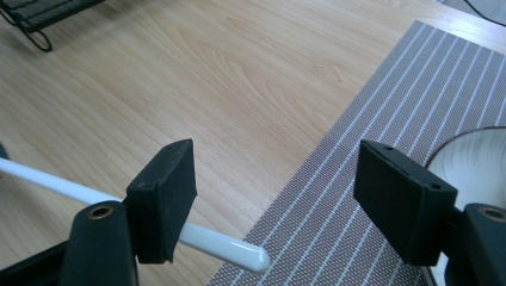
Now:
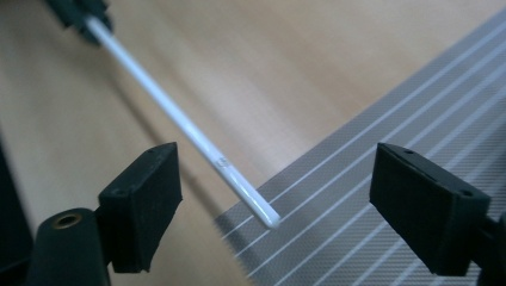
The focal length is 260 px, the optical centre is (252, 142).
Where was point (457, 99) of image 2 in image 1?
[345, 184]
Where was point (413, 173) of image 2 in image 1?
on the gripper
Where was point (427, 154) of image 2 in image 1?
[327, 255]
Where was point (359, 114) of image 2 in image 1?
[256, 225]
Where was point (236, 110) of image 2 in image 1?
hidden
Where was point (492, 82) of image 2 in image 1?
hidden
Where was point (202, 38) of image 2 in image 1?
[79, 166]
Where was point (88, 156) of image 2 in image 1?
out of view
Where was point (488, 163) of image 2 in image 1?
[383, 251]
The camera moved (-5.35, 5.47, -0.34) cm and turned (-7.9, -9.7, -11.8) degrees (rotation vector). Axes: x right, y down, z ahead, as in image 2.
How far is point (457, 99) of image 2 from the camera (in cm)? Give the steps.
In image 1: (345, 184)
Lens distortion: small
Without the rotation = (345, 184) rotated by (7.9, 9.7, 11.8) degrees = (388, 174)
Disparity in y = 174 - 99 = 75 px
Pixels from centre = 174 - 142 = 32 px
Depth = (focal length × move down - pixels from centre × move ahead) / disparity = (260 × 5.47 - 32 × (-0.34)) / 75 = (1422.2 - (-10.88)) / 75 = 1433.08 / 75 = 19.1 cm
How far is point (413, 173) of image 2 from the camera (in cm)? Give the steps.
In image 1: it moves with the camera, so can't triangulate
Depth by eye ≈ 7.5 cm
